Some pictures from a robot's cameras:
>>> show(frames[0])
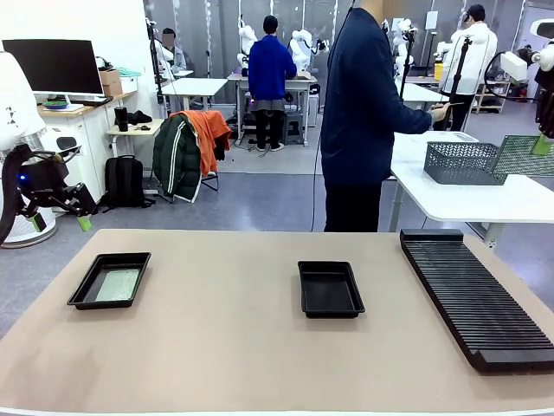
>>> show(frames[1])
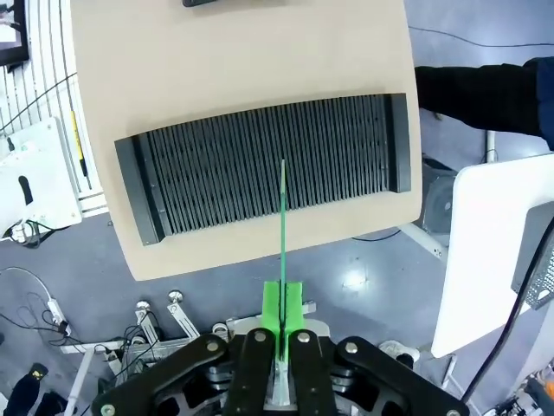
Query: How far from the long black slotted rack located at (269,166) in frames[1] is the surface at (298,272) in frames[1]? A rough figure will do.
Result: Approximately 125 centimeters
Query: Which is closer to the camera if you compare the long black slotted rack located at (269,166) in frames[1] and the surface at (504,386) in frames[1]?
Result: The long black slotted rack located at (269,166) in frames[1]
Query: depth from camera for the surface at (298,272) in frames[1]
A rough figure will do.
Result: Approximately 168 centimeters
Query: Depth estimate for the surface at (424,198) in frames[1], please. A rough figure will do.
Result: Approximately 117 centimeters
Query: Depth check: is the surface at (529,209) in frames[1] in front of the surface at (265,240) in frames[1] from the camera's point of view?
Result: No
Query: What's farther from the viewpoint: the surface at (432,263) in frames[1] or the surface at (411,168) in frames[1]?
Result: The surface at (432,263) in frames[1]
